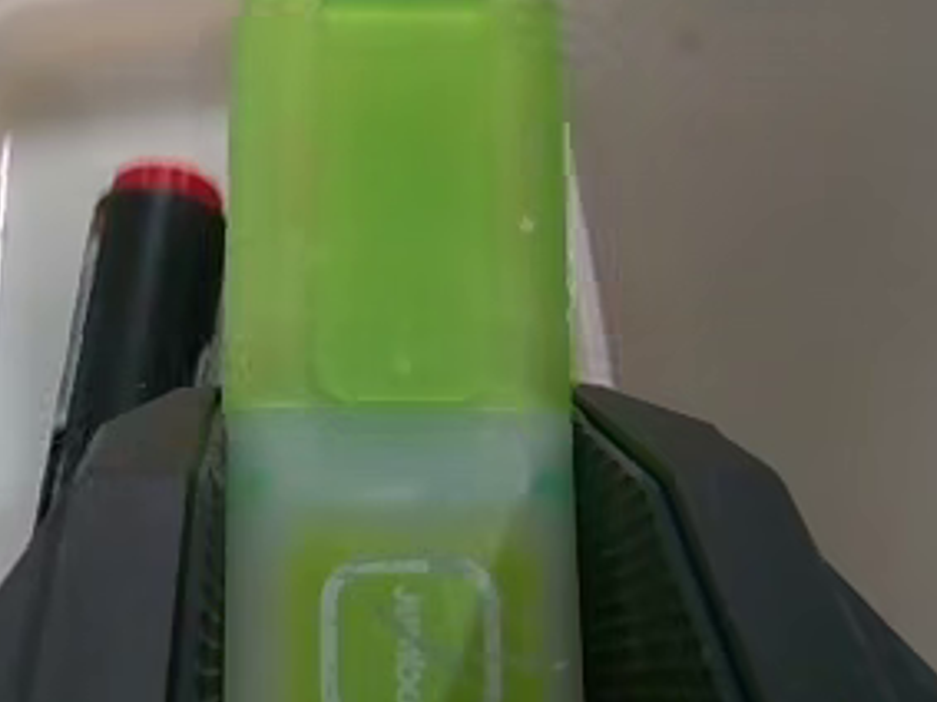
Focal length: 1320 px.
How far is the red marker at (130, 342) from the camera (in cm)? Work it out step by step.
Physical size ≈ 1.7 cm
Opposite edges: (69, 331), (200, 355)
Size in the image = √((200 - 69)² + (355 - 331)²) = 133 px
Depth = focal length × physical size / size in the image = 1320 × 1.7 / 133 = 16.9 cm
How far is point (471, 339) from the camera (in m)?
0.089
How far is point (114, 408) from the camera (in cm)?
15.9
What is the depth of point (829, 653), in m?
0.065
